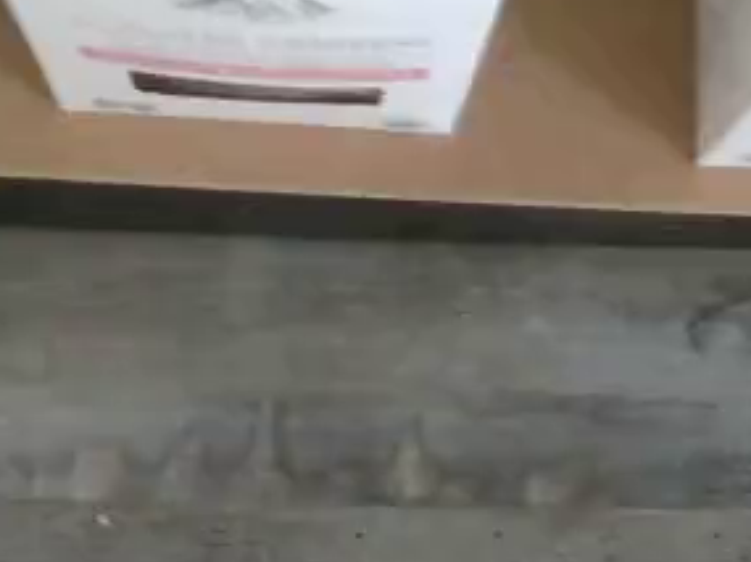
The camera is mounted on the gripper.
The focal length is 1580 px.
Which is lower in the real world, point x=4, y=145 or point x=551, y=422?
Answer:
Point x=551, y=422
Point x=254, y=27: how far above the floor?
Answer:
167 mm
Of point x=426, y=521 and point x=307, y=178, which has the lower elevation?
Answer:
Point x=426, y=521
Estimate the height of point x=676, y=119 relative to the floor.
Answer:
71 mm
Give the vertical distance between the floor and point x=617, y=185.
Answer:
70 mm
